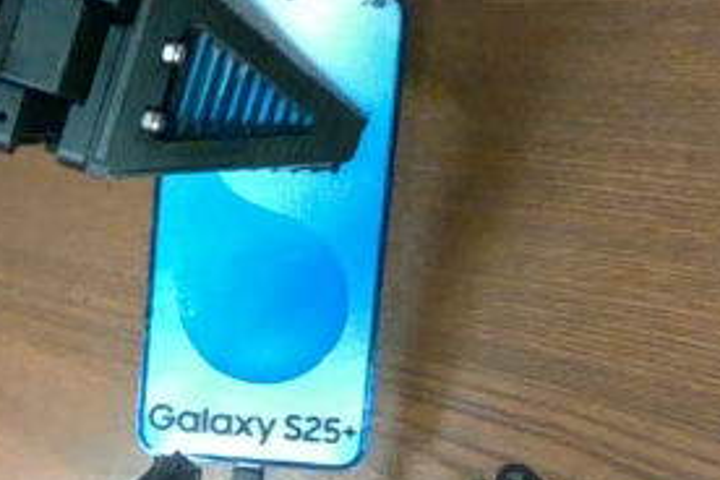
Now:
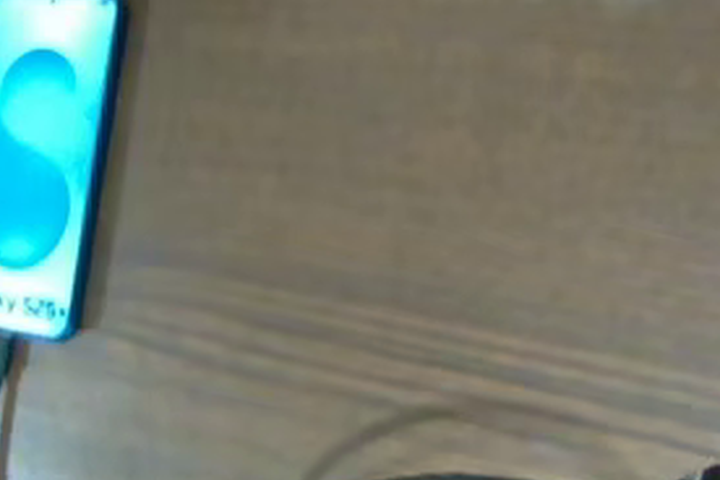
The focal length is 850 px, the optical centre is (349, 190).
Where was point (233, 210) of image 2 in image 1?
[602, 303]
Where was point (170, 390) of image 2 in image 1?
out of view
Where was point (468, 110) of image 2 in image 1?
out of view
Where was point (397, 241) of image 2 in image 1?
out of view
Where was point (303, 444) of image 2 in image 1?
out of view
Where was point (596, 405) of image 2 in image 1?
out of view
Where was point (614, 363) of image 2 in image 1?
out of view
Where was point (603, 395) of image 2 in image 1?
out of view
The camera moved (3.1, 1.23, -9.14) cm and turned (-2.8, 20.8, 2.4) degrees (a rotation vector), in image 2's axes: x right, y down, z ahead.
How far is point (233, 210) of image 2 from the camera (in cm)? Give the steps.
Match in image 1: (602, 303)
Lens distortion: small
Without the rotation = (602, 303) rotated by (2.8, -20.8, -2.4) degrees = (289, 253)
Parallax in x = 289 - 233 = 56 px
Pixels from centre = 289 - 349 = -60 px
Depth = (focal length · move right - pixels from centre · move ahead) / parallax = (850 · 3.1 - (-60) · (-9.14)) / 56 = (2635 - 548.4) / 56 = 2086.6 / 56 = 37.3 cm
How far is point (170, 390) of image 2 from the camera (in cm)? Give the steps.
Match in image 1: out of view, so can't triangulate
Depth ≈ 36.4 cm
